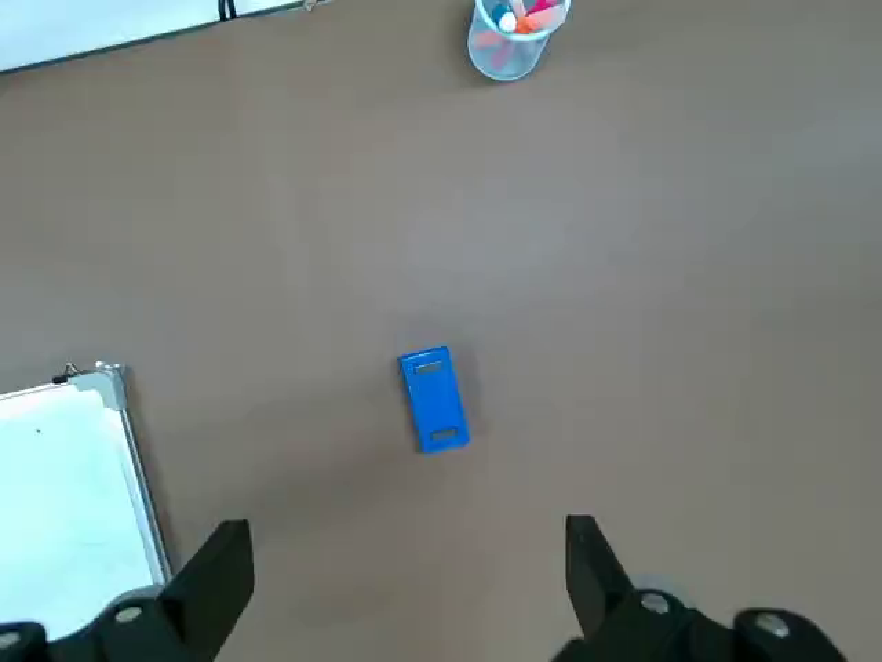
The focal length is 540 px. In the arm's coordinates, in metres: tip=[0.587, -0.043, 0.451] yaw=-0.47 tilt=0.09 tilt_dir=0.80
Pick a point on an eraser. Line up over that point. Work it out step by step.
Eraser: pixel (434, 397)
Spot straight below the gripper: (426, 373)
Offset right in the image ≈ 0.009 m
Offset up in the image ≈ -0.026 m
Image right, in the arm's axes = (cos(yaw), sin(yaw)) = (cos(-0.47), sin(-0.47)) = (0.892, -0.453)
Image up, in the arm's axes = (-sin(yaw), cos(yaw)) = (0.453, 0.892)
Move = offset right * image right + offset up * image up = 0.009 * (0.892, -0.453) + (-0.026) * (0.453, 0.892) = (-0.004, -0.027) m
Goal = tip + move = (0.587, -0.043) + (-0.004, -0.027) = (0.583, -0.070) m
Length of the move = sqrt((-0.004)^2 + (-0.027)^2) = 0.027 m
Lined up before the move (within 0.02 m)? 0.027 >= 0.02, so no
